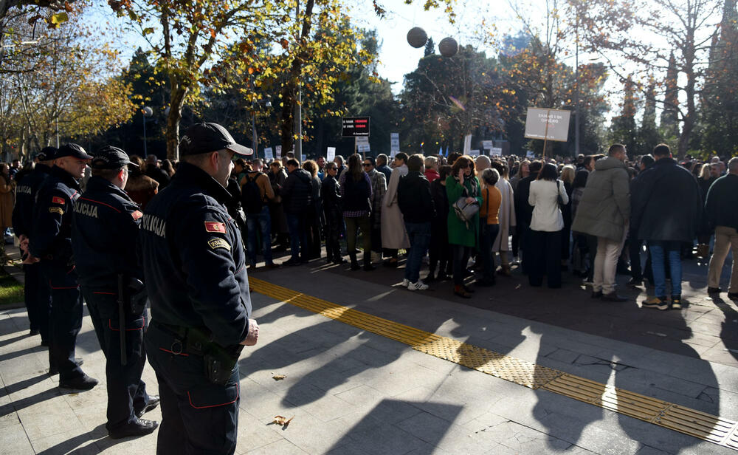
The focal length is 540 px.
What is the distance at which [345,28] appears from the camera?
13992 mm

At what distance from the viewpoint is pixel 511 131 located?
55.3 m

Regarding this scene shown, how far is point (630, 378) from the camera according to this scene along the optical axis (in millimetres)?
4797

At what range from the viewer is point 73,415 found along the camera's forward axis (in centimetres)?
407

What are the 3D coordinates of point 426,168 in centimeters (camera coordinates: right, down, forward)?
(99, -102, 930)

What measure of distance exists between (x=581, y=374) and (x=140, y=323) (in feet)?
12.4

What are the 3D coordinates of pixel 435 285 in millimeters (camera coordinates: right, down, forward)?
(1055, 915, 8484)

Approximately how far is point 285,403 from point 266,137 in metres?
41.4

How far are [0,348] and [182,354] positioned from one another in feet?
14.3

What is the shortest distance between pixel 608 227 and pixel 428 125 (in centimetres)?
3519

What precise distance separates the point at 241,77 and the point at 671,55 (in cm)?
1347

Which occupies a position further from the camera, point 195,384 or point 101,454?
point 101,454

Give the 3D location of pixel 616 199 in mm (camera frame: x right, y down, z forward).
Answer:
(3332, -372, 7230)

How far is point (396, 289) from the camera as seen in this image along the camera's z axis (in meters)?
8.24

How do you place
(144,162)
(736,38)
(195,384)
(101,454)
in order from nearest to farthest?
(195,384), (101,454), (144,162), (736,38)

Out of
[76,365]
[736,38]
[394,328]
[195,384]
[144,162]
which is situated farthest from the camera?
[736,38]

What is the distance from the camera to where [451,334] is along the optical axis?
6070 mm

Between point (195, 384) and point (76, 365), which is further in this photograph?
point (76, 365)

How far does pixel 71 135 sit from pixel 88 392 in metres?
41.4

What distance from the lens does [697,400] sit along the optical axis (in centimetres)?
435

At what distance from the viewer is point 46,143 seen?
122ft

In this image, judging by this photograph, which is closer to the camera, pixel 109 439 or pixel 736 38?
pixel 109 439

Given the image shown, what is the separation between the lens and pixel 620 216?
7.27 meters
